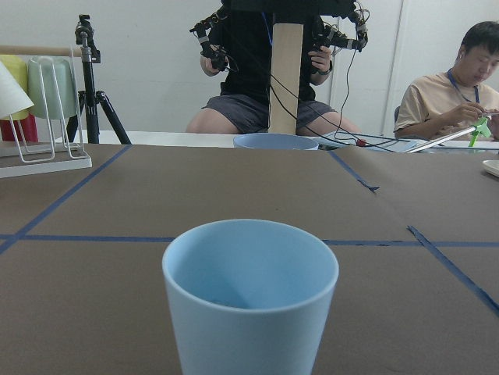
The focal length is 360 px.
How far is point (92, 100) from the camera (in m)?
0.826
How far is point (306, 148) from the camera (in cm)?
86.6
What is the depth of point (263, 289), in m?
0.198
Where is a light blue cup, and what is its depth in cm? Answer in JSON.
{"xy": [250, 283], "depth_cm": 19.8}
